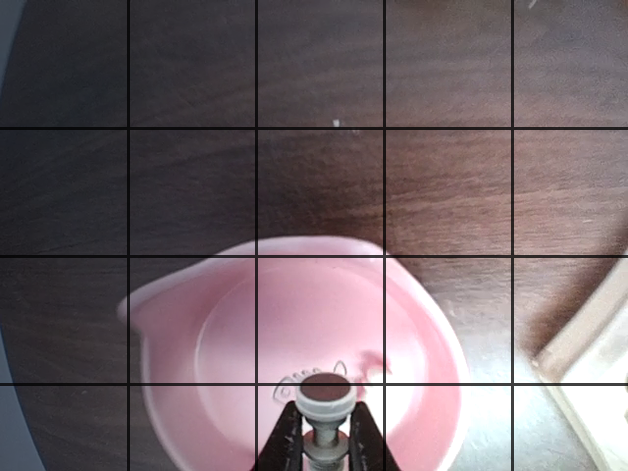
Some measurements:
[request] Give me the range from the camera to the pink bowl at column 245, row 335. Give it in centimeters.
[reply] About 13.9 cm.
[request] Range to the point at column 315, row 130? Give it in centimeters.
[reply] About 14.4 cm.
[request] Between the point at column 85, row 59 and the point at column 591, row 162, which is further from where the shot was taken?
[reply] The point at column 85, row 59.
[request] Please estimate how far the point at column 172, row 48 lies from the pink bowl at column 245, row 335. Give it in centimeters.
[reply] About 15.9 cm.
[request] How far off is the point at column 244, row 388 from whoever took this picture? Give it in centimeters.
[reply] About 14.0 cm.
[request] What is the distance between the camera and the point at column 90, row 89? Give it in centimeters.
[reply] About 15.6 cm.
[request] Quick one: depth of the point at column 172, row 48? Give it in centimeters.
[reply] About 15.0 cm.
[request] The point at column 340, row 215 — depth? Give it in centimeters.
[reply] About 14.4 cm.
